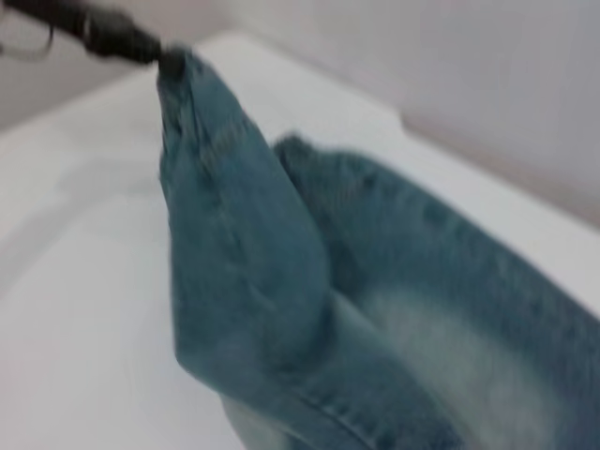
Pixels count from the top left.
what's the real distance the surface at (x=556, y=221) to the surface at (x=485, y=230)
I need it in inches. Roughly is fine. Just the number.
3
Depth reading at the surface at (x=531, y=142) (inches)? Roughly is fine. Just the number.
20
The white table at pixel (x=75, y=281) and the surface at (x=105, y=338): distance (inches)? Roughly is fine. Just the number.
3
